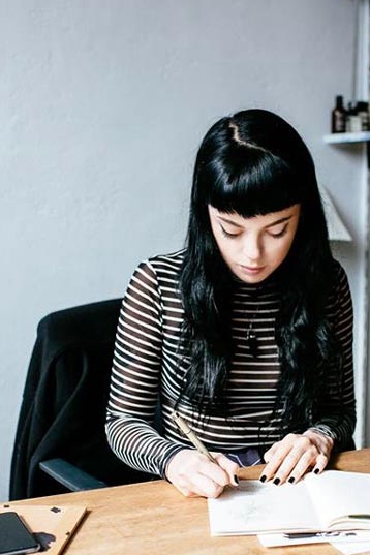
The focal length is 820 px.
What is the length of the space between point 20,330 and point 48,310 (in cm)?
10

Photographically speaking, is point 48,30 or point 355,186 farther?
point 355,186

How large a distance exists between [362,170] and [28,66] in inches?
46.9

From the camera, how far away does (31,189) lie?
2398mm

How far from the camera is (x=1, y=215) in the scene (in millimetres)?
2371

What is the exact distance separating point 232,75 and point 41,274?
870mm

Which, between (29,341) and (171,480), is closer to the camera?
(171,480)

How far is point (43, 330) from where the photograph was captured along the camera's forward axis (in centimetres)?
181

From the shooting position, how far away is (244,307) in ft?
5.36

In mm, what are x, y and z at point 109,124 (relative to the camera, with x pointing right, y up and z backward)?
(-223, 450, -2483)

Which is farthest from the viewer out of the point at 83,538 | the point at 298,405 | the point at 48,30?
the point at 48,30

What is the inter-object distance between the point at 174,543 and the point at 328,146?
1.97 metres

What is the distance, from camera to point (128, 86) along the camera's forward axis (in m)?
2.50

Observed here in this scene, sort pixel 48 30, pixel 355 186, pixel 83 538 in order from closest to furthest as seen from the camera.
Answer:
pixel 83 538
pixel 48 30
pixel 355 186

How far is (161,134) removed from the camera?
2564 millimetres

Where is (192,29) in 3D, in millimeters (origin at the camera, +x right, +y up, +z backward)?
(26, 753, -2570)

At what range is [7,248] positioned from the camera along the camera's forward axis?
7.84 ft

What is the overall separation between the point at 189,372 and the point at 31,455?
0.42 metres

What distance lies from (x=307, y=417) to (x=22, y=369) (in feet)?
3.69

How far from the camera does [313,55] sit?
9.07 ft

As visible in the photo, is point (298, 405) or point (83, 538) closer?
point (83, 538)

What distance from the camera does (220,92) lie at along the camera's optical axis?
104 inches

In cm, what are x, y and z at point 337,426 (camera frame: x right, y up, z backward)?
(30, -29, -159)
